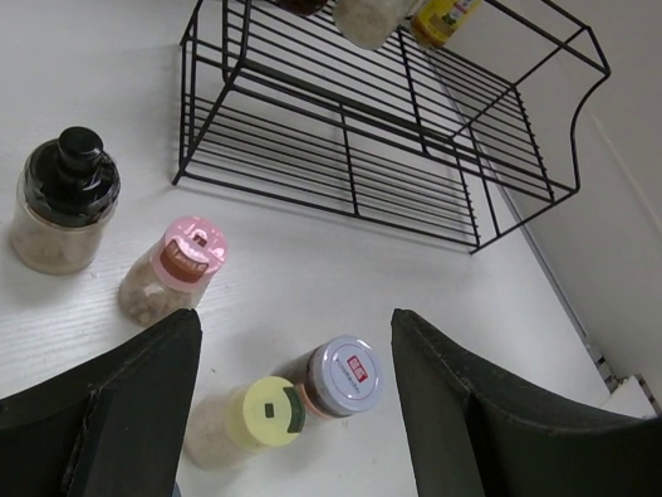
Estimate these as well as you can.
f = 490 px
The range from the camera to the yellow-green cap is 33 centimeters.
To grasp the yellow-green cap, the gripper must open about 5 centimeters.
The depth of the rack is 60 centimeters.
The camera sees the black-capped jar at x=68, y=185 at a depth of 31 centimeters.
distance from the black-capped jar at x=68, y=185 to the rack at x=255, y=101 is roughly 33 centimeters
